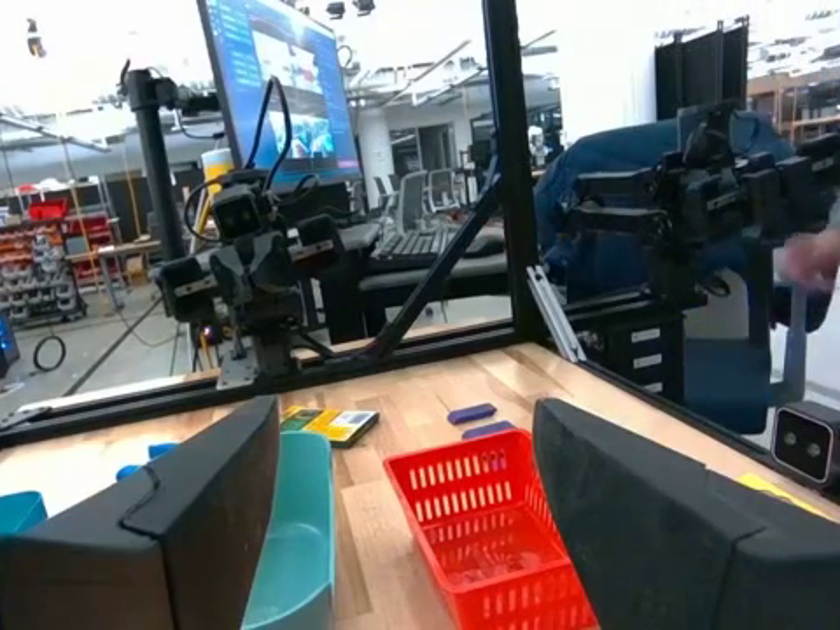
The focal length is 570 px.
Counting only the direction the gripper points, the blue tray at pixel (x=293, y=585) is ahead of the jaw tips by 19.1 cm.
Relative to my fingers, the blue tray at pixel (x=293, y=585) is on my left.
The up/down move of the end effector in its own frame that lines it up with the blue tray at pixel (x=293, y=585) is 23.3 cm down.
